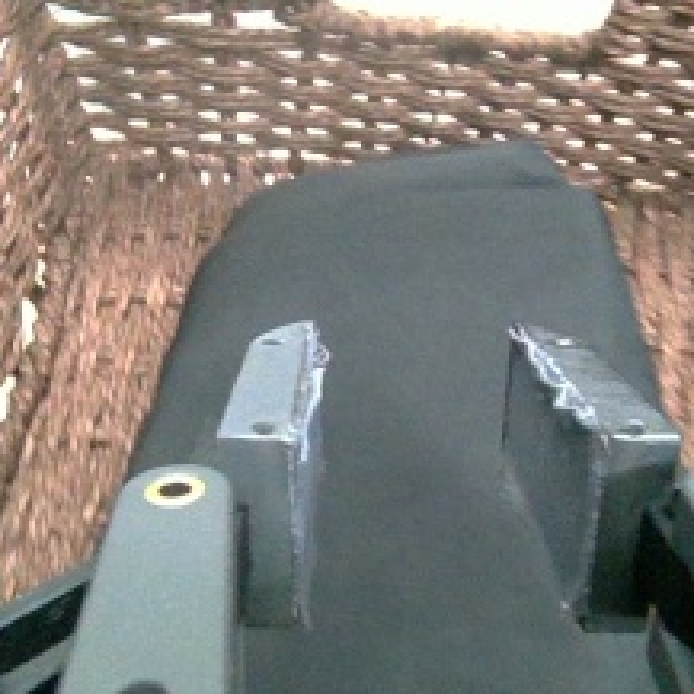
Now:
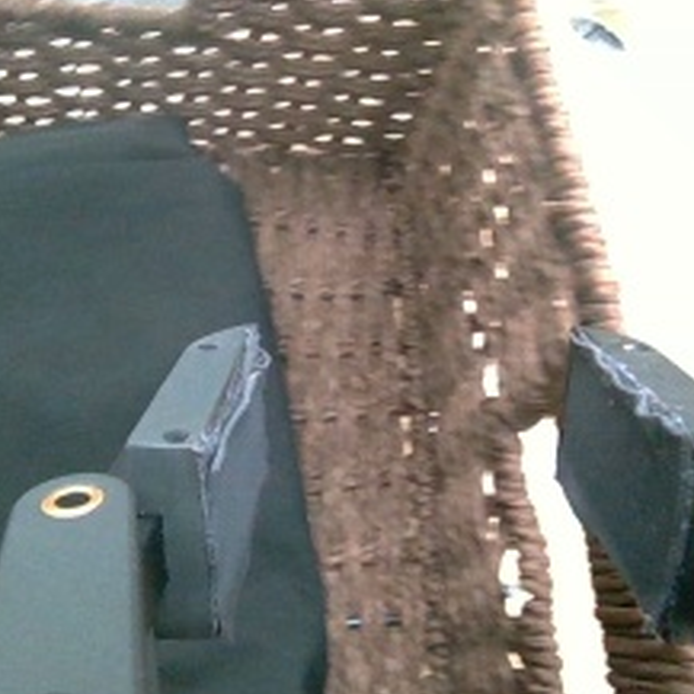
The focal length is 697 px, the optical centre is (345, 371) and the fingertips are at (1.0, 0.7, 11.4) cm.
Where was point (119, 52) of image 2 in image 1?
[498, 77]
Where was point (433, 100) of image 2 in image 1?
out of view
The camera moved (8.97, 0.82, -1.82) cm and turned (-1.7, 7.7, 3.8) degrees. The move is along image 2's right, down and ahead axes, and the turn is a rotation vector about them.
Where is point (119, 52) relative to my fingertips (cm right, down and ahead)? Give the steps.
Match in image 1: (498, 77)
Lens distortion: small
Corrected for the turn = (498, 77) rotated by (1.7, -7.7, -3.8) degrees = (383, 52)
Disparity in x = 383 - 119 = 264 px
Pixels from centre = 383 - 345 = 38 px
Depth = (focal length * move right - pixels from centre * move ahead) / disparity = (697 * 8.97 - 38 * (-1.82)) / 264 = (6252.09 - (-69.16)) / 264 = 6321.25 / 264 = 23.9 cm
Right of the camera = (x - centre x) * depth / focal length = (119 - 345) * 23.9 / 697 = -7.7 cm
Down from the camera = (y - centre y) * depth / focal length = (52 - 371) * 23.9 / 697 = -10.9 cm
From the fingertips = (right, down, depth) - fingertips = (-7.7, -10.9, 23.9) - (1.0, 0.7, 11.4) = (-8.7, -11.6, 12.5) cm
Between the fingers? no
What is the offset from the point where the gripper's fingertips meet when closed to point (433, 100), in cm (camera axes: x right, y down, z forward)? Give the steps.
Match in image 1: out of view, so can't triangulate
Estimated depth: about 25.3 cm
Right of the camera = (x - centre x) * depth / focal length = (433 - 345) * 25.3 / 697 = 3.2 cm
Down from the camera = (y - centre y) * depth / focal length = (100 - 371) * 25.3 / 697 = -9.8 cm
From the fingertips = (right, down, depth) - fingertips = (3.2, -9.8, 25.3) - (1.0, 0.7, 11.4) = (2.2, -10.5, 13.9) cm
Between the fingers? no
